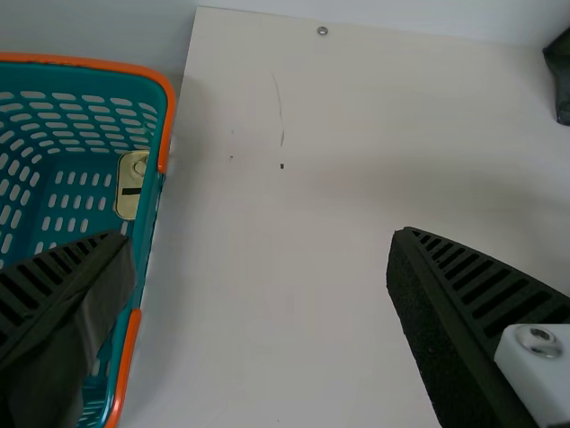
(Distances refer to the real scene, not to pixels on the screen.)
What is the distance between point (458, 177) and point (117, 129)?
0.436m

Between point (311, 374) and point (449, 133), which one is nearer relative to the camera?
point (311, 374)

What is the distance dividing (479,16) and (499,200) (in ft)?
0.800

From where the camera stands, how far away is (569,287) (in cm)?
38.8

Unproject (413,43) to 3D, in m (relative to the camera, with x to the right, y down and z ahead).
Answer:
(0.176, -0.234, 0.473)

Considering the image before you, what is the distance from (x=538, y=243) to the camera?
399 millimetres

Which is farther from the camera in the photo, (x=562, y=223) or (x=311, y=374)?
(x=562, y=223)

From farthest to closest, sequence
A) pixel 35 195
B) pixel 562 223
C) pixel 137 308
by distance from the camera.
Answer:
1. pixel 35 195
2. pixel 562 223
3. pixel 137 308

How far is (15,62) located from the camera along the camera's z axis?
0.366 metres

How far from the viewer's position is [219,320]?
345 mm

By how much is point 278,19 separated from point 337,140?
19.5cm

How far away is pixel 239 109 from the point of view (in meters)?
0.419

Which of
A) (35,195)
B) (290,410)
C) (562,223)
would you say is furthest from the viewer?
(35,195)

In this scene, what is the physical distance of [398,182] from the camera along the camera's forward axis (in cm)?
40.7

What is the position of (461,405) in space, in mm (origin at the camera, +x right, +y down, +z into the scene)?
(35, 38, 70)

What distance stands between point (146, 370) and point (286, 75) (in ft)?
1.198

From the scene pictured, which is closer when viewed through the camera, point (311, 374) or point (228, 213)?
point (311, 374)

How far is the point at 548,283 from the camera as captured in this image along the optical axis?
39.0cm

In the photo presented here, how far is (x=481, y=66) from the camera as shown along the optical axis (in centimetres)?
47.1

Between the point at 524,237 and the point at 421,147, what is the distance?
156mm

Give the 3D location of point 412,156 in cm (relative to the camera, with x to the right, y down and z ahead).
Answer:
(15.3, -6.9, 41.9)

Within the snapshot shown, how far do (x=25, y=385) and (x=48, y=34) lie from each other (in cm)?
61.5

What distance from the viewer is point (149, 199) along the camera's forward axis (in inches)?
12.34
